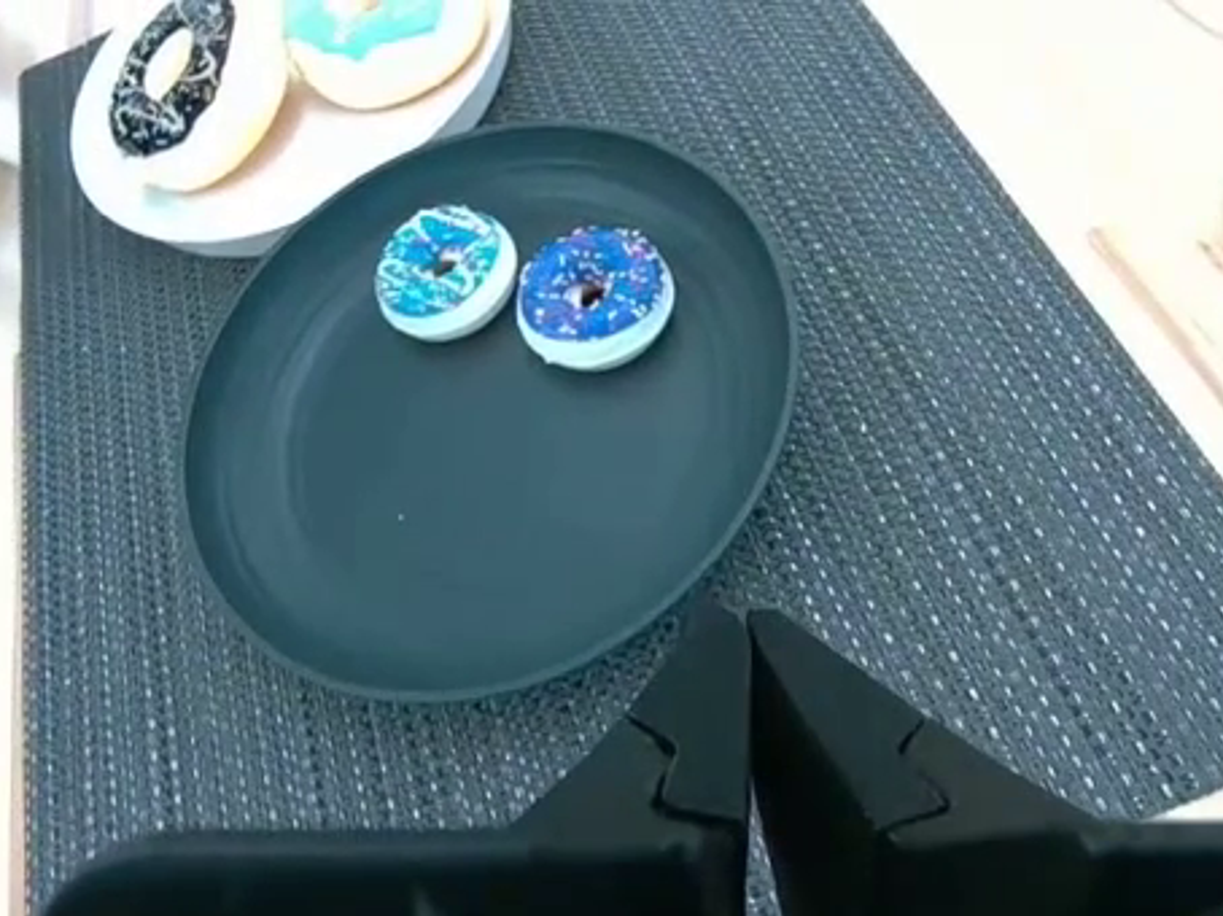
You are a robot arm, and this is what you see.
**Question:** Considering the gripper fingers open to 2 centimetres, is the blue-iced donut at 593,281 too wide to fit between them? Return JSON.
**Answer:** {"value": true}

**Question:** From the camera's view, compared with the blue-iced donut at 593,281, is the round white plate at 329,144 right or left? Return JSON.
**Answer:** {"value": "left"}

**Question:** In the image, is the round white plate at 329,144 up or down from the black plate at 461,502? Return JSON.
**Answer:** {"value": "up"}

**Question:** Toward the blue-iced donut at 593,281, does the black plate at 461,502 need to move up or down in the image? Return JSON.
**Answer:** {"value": "up"}

